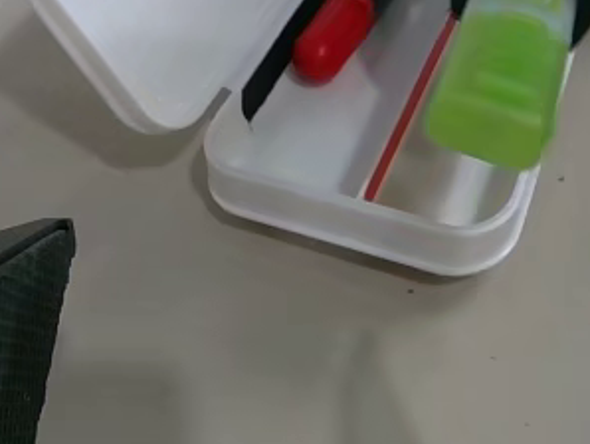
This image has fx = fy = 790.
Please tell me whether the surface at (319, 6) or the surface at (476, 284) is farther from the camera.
The farther one is the surface at (319, 6).

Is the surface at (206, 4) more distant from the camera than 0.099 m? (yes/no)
Yes.

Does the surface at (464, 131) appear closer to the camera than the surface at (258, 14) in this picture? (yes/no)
Yes.

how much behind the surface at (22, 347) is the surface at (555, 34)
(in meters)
Roughly 0.090 m.

